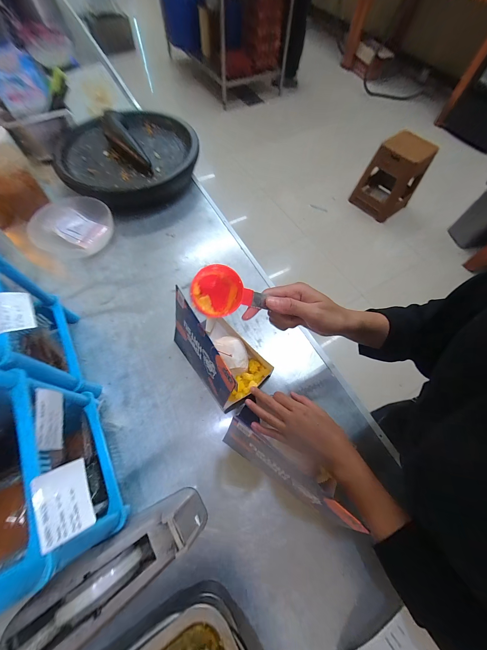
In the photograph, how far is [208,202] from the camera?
650mm

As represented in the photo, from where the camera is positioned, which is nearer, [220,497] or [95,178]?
[220,497]

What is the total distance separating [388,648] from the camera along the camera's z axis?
28.8cm

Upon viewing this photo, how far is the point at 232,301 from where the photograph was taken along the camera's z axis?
276 mm

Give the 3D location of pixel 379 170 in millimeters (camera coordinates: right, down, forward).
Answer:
(895, -1021, 1574)

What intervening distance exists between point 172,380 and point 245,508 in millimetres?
240

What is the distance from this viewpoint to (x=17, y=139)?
0.661 m

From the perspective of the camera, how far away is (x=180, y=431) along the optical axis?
1.348 feet

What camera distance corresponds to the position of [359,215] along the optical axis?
1.801 m

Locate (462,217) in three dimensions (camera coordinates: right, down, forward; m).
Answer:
(1.491, -0.730, 1.622)

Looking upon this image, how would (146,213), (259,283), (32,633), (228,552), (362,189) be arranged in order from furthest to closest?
1. (362,189)
2. (146,213)
3. (259,283)
4. (228,552)
5. (32,633)

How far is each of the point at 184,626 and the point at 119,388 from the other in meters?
0.323

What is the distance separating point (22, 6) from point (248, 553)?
2.507 meters

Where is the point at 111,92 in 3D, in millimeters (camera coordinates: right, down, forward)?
(-473, -834, 856)

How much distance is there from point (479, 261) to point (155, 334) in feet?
6.883

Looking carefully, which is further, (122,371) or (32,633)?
(122,371)

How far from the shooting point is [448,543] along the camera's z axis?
1.035 feet

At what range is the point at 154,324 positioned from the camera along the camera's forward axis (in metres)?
0.496

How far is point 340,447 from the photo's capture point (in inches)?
12.72

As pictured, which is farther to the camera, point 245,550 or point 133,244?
point 133,244

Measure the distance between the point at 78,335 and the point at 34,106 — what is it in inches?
27.93

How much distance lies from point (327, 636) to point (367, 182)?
2.182 m

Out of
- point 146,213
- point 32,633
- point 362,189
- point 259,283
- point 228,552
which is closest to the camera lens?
point 32,633
